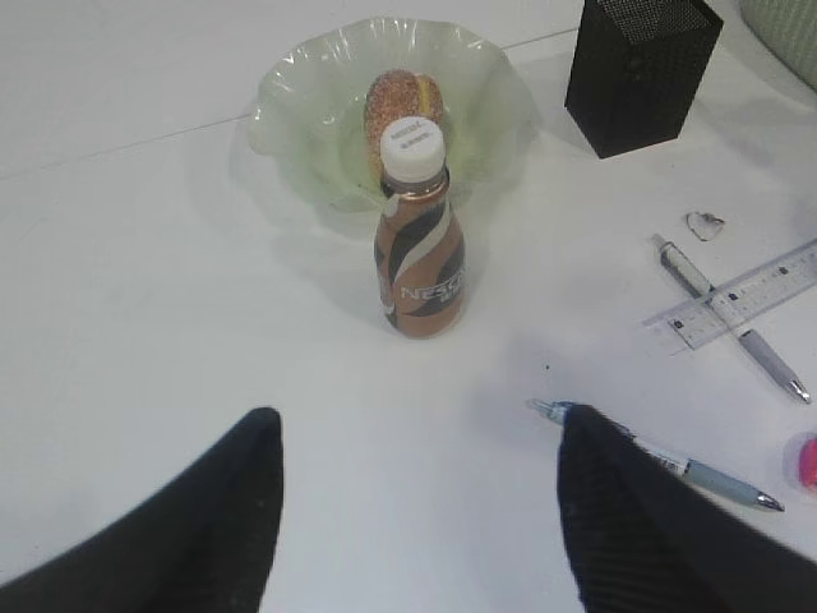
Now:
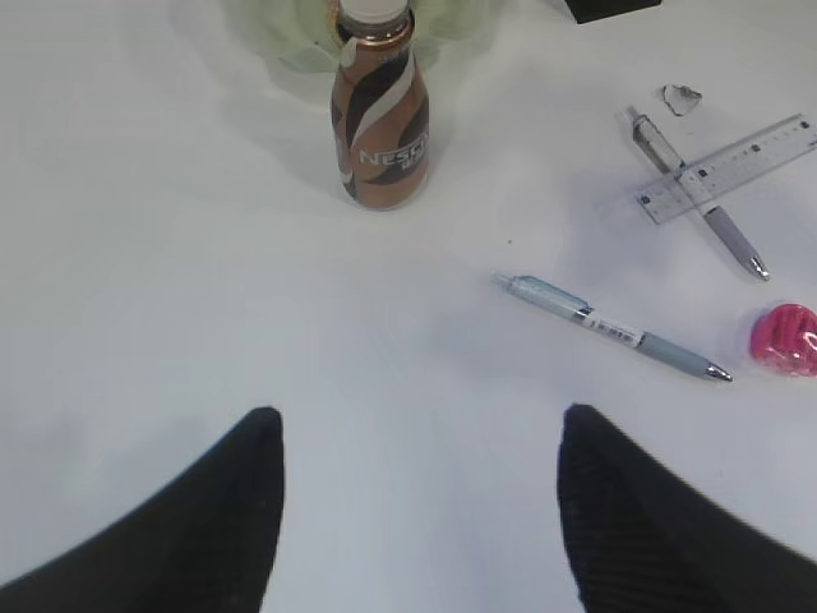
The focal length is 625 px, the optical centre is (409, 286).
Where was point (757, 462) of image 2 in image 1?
out of view
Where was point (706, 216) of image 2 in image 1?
[741, 339]
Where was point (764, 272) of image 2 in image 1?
[804, 395]
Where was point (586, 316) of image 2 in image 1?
hidden
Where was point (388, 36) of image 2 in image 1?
[427, 191]
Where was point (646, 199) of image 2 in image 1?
[679, 324]
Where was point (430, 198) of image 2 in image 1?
[468, 326]
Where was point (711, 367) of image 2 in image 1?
[761, 496]
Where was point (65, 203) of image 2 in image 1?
[129, 340]
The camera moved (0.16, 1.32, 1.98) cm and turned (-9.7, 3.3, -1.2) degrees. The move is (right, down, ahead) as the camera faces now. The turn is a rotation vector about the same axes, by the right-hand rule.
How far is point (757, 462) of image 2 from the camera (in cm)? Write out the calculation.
Same point in image 1: out of view, so can't triangulate
Depth by eye ≈ 35.2 cm
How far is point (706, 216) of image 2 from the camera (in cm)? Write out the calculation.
Same point in image 1: (741, 339)
Lens distortion: small
Without the rotation = (741, 339) rotated by (9.7, -3.3, 1.2) degrees = (696, 239)
Shift in y = 239 − 216 = 23 px
Pixels from centre = 239 − 286 = -47 px
Depth = (focal length × move down − pixels from centre × move ahead) ÷ shift = (625 × 1.32 − (-47) × 1.98) ÷ 23 = (825 − (-93.06)) ÷ 23 = 918.06 ÷ 23 = 39.9 cm
